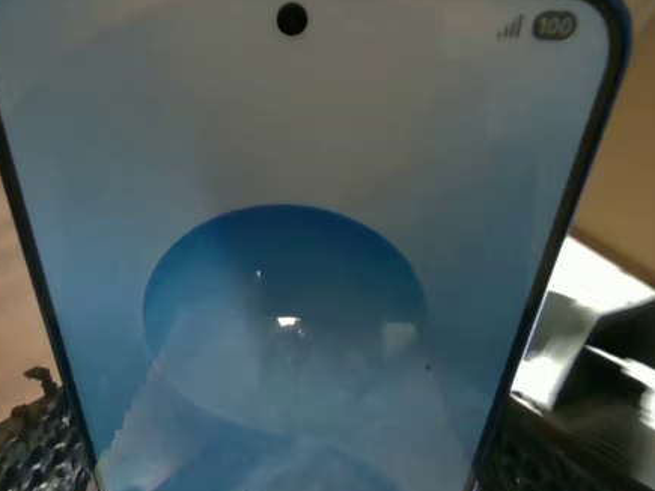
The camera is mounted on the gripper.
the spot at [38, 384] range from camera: 0.167m.
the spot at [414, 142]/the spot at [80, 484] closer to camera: The spot at [414, 142].
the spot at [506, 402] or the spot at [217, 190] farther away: The spot at [506, 402].
